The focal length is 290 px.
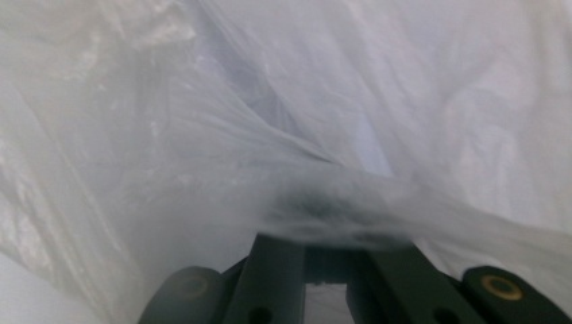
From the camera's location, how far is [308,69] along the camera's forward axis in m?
0.117

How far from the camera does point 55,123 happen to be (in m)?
0.099

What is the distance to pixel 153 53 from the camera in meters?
0.104

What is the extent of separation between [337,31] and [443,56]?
47 mm

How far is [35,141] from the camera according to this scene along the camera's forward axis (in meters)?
0.088

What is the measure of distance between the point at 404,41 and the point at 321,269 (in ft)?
0.318

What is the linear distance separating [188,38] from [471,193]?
0.120 metres

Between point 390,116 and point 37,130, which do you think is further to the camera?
point 390,116

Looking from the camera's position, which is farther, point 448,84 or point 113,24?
point 448,84

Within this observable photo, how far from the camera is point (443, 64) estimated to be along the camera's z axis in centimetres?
12.4

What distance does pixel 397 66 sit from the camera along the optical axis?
0.120 metres

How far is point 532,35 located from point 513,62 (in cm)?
1.5

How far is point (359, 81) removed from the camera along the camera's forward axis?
0.389ft

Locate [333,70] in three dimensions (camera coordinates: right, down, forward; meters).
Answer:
(0.019, -0.036, 0.117)

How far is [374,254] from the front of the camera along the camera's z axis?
6.1cm

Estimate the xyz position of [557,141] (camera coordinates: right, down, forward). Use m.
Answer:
(0.122, -0.009, 0.130)

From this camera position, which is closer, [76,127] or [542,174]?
[76,127]

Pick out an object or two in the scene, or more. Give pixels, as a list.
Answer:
- film (203, 101)
